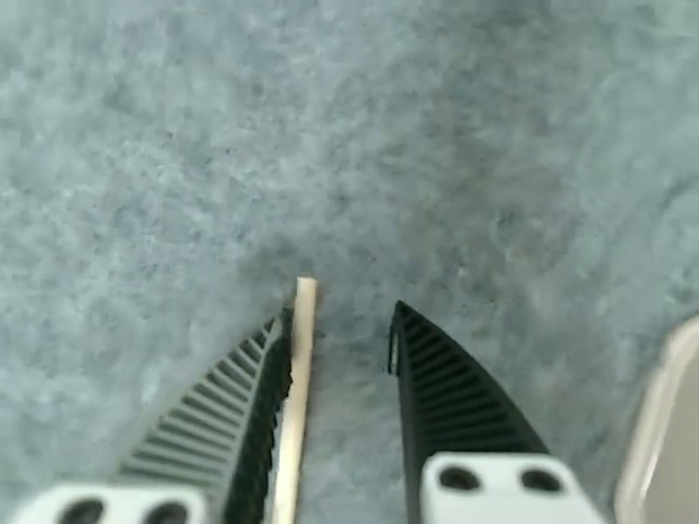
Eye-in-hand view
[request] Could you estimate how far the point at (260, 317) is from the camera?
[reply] Approx. 0.119 m
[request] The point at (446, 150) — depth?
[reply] Approx. 0.122 m
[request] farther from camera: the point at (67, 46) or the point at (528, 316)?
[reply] The point at (528, 316)
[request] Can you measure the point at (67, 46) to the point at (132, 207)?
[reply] Approx. 0.038 m
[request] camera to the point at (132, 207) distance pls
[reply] Approx. 0.113 m
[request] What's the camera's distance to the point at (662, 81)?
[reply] Approx. 0.129 m
